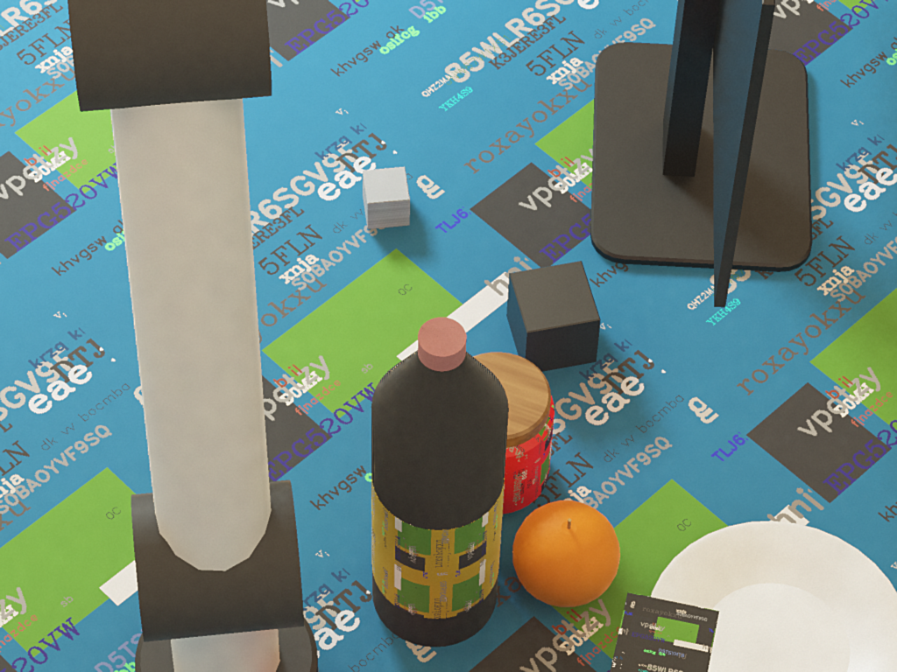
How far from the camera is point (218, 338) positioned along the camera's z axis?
1.667 meters

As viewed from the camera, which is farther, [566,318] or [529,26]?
[529,26]

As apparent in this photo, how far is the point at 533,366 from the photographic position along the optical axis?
2.020 meters

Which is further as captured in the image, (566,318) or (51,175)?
(51,175)

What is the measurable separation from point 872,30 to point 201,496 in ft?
2.766

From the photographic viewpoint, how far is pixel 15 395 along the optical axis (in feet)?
6.951

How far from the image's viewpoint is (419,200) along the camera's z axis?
2.231m

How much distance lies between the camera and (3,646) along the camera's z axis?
1.996 meters

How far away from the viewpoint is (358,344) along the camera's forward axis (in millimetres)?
2151

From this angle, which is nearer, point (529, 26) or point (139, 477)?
point (139, 477)

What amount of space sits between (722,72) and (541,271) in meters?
0.208

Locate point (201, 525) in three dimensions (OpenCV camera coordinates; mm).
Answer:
(-152, 117, 1775)

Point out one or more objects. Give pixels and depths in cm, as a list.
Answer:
- block [554,316]: 210.1 cm
- monitor [675,147]: 221.0 cm

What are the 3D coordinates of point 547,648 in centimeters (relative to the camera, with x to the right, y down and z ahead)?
(6.9, 21.8, 200.3)

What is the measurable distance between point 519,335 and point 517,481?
0.141 meters

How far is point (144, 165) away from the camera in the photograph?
5.166 feet

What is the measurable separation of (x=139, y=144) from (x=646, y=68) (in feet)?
2.665

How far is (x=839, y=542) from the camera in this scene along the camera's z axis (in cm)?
203.1
